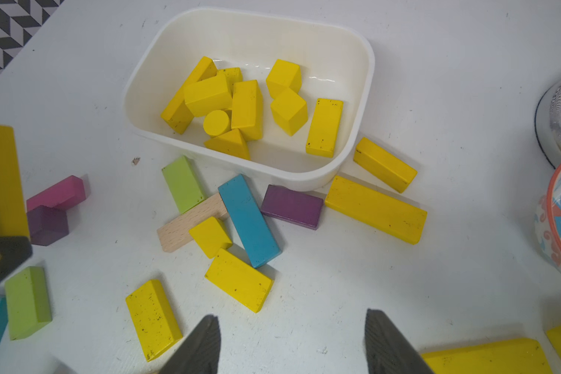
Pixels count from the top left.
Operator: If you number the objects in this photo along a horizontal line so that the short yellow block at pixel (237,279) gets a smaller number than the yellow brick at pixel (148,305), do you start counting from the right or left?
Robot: Right
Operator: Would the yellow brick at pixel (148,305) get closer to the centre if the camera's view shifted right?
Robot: No
